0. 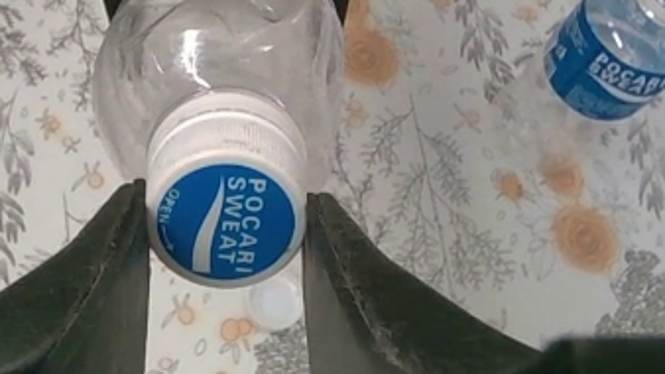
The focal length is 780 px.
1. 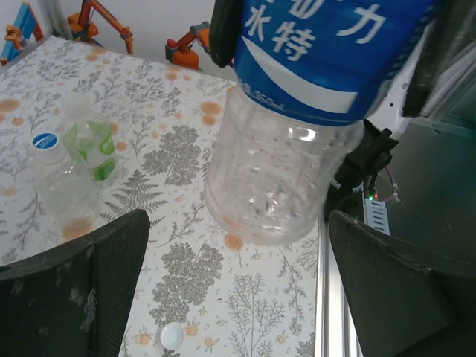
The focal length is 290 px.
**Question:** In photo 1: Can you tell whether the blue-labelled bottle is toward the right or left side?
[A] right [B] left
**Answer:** A

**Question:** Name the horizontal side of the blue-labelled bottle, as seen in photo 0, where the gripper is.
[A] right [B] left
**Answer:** B

